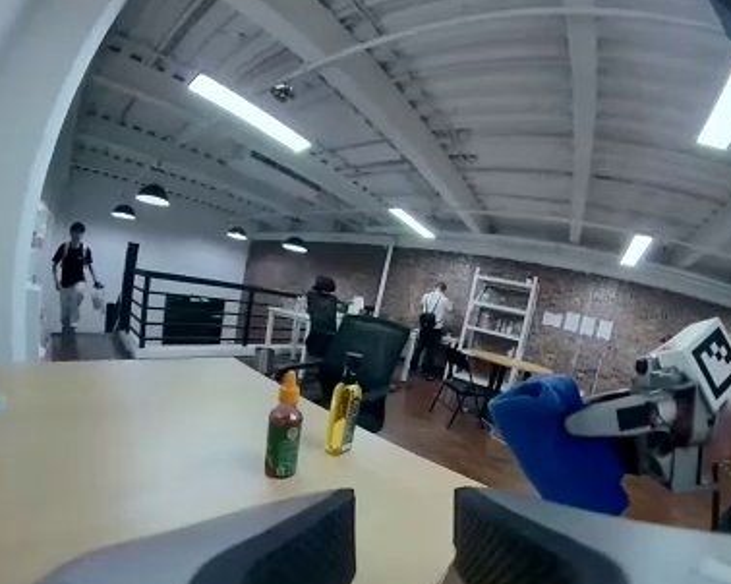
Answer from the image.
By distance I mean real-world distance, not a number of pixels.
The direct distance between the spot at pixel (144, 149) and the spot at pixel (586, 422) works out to 18.2 feet.
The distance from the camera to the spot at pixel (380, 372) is 5.0 feet.
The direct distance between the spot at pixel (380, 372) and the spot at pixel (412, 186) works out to 11.9 feet.
